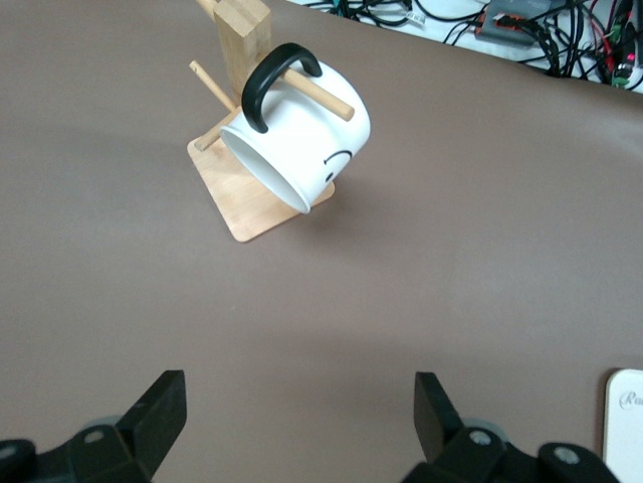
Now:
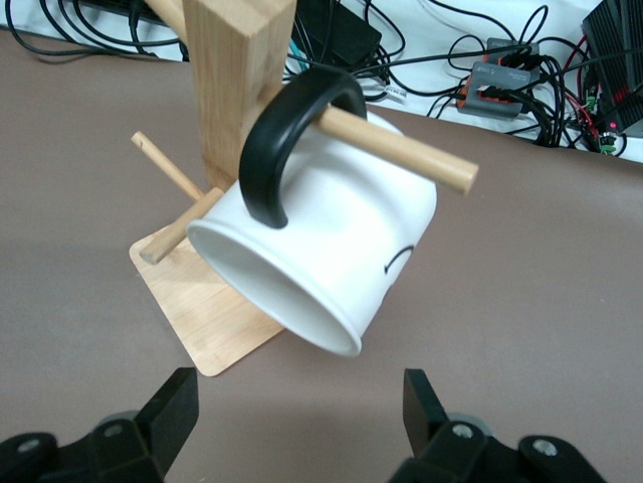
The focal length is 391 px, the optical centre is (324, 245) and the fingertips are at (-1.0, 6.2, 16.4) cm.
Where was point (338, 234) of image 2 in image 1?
[296, 139]
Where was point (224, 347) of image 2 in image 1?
[252, 222]
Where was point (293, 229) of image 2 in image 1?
[271, 134]
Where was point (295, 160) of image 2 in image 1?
[277, 94]
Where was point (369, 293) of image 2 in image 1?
[315, 176]
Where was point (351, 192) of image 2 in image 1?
[307, 115]
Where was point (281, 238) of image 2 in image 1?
[264, 139]
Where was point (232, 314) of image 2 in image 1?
[260, 199]
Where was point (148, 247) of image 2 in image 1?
[198, 141]
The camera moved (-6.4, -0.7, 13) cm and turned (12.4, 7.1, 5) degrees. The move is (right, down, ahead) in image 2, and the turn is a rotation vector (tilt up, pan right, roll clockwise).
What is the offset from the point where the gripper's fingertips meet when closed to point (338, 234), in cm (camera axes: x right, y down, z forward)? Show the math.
In image 1: (296, 139)
Lens distortion: small
Corrected for the turn = (296, 139) rotated by (-12.4, -7.1, -5) degrees = (243, 230)
Disparity in x = 243 - 338 = -95 px
Pixels from centre = 243 - 324 = -81 px
Depth = (focal length * move right - pixels from centre * move ahead) / disparity = (391 * (-6.4) - (-81) * 13) / (-95) = (-2502.4 - (-1053)) / (-95) = -1449.4 / (-95) = 15.3 cm
Right of the camera = (x - centre x) * depth / focal length = (338 - 324) * 15.3 / 391 = 0.5 cm
Down from the camera = (y - centre y) * depth / focal length = (234 - 245) * 15.3 / 391 = -0.4 cm
Offset = (right, down, depth) - fingertips = (0.5, -0.4, 15.3) - (-1.0, 6.2, 16.4) = (1.5, -6.6, -1.1) cm
Between the fingers? no
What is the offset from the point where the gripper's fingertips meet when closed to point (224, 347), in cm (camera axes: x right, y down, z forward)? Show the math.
In image 1: (252, 222)
Lens distortion: small
Corrected for the turn = (252, 222) rotated by (-12.4, -7.1, -5) degrees = (201, 317)
Disparity in y = 317 - 347 = -30 px
Pixels from centre = 317 - 245 = 72 px
Depth = (focal length * move down - pixels from centre * move ahead) / disparity = (391 * (-0.7) - 72 * 13) / (-30) = (-273.7 - 936) / (-30) = -1209.7 / (-30) = 40.3 cm
Right of the camera = (x - centre x) * depth / focal length = (224 - 324) * 40.3 / 391 = -10.3 cm
Down from the camera = (y - centre y) * depth / focal length = (347 - 245) * 40.3 / 391 = 10.5 cm
Offset = (right, down, depth) - fingertips = (-10.3, 10.5, 40.3) - (-1.0, 6.2, 16.4) = (-9.3, 4.3, 23.9) cm
Between the fingers? no
